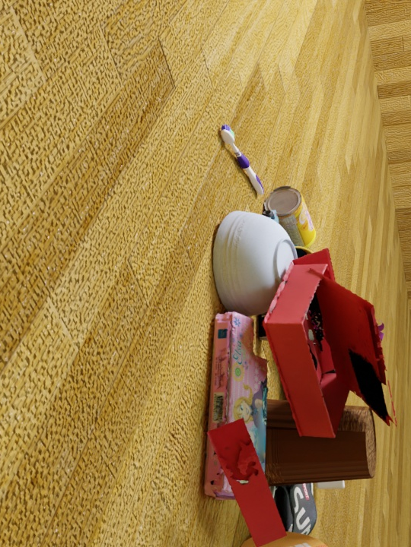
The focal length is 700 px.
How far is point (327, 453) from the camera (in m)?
0.959
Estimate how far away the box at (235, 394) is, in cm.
88.2
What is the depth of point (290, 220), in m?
1.156
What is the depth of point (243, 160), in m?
1.040
